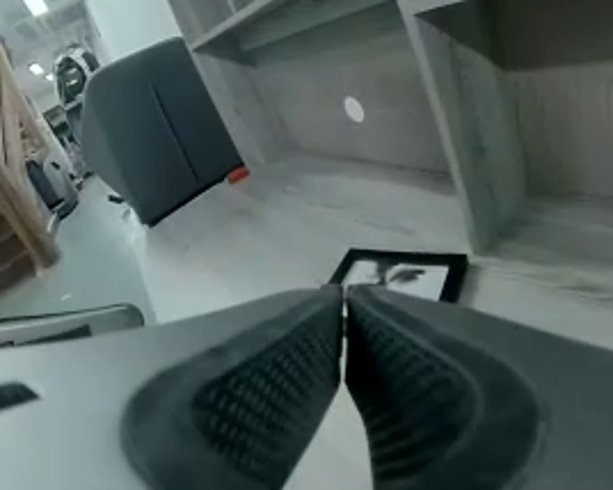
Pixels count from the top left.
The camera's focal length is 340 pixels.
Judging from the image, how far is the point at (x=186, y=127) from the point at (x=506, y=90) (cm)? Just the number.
78.7
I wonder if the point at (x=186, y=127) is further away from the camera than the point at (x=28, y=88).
No.
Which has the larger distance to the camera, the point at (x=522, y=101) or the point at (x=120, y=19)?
point at (x=120, y=19)
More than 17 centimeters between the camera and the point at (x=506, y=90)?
Yes.
